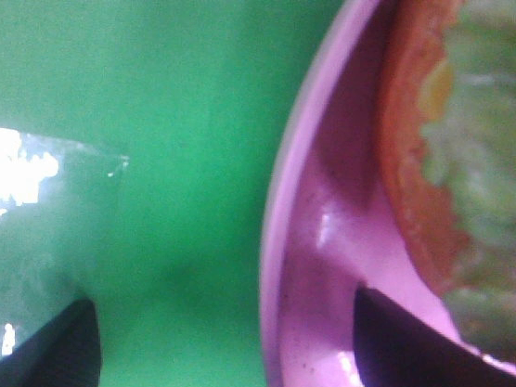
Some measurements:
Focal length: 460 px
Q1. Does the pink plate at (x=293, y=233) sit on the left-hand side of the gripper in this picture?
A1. nope

